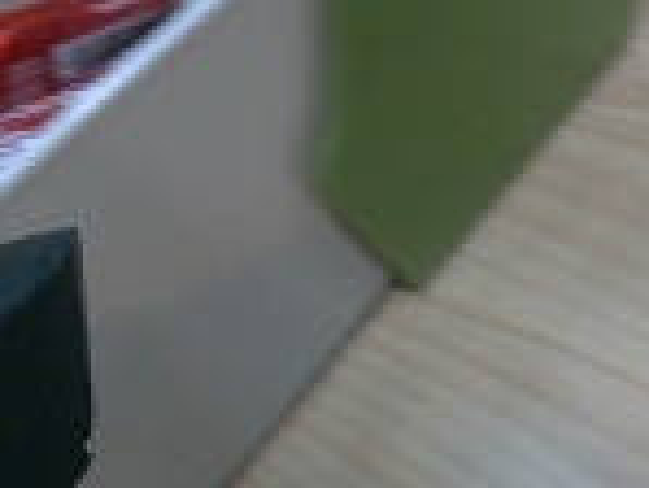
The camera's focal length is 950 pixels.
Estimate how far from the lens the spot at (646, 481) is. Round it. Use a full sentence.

In this image, the depth of the spot at (646, 481) is roughly 8 inches.

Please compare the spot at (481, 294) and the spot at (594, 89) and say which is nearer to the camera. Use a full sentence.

Of the spot at (481, 294) and the spot at (594, 89), the one in front from the camera's view is the spot at (481, 294).

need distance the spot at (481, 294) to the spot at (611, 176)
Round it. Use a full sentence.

The distance of the spot at (481, 294) from the spot at (611, 176) is about 2 inches.

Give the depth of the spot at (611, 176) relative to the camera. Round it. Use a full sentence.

Looking through the camera, the spot at (611, 176) is about 10 inches away.

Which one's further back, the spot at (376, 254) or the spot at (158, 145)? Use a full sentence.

Comparing the spot at (158, 145) and the spot at (376, 254), the more distant object is the spot at (376, 254).

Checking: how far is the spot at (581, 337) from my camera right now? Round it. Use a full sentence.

Relative to the camera, the spot at (581, 337) sits at a depth of 9 inches.

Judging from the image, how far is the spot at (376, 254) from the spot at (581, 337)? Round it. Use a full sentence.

The real-world distance between the spot at (376, 254) and the spot at (581, 337) is approximately 2 inches.

